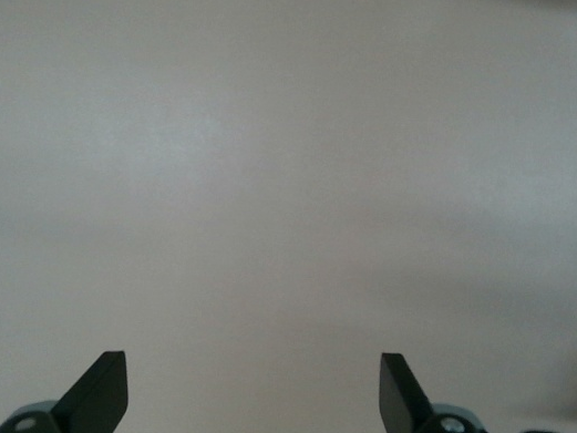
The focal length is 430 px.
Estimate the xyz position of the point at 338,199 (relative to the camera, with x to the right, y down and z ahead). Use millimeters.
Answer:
(63, -21, 550)

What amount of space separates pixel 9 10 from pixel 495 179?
0.663m

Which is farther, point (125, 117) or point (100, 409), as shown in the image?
point (125, 117)

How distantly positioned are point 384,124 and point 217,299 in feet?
1.027

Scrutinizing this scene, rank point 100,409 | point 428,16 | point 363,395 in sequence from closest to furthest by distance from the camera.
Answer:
point 100,409 → point 428,16 → point 363,395

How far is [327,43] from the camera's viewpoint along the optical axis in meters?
0.533

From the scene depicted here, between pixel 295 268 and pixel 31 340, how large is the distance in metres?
0.384

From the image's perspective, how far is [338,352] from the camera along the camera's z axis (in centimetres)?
56.8

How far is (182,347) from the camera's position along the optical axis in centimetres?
57.9

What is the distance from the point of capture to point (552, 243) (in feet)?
1.776

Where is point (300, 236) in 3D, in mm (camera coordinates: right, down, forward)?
(15, 26, 557)

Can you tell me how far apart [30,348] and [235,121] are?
1.401 feet

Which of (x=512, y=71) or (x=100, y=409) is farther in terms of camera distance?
(x=512, y=71)

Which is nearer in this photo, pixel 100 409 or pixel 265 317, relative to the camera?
pixel 100 409

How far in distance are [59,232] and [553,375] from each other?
0.679m

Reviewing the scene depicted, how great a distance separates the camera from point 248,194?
0.555 meters

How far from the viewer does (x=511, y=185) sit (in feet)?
1.764

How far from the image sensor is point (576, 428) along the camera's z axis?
56.1cm

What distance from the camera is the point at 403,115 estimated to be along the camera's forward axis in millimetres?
537

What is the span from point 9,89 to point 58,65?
75mm

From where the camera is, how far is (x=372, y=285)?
0.558 metres

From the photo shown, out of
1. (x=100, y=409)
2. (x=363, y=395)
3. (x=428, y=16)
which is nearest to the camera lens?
(x=100, y=409)

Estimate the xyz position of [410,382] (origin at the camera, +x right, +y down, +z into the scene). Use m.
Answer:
(0.036, 0.050, 0.129)
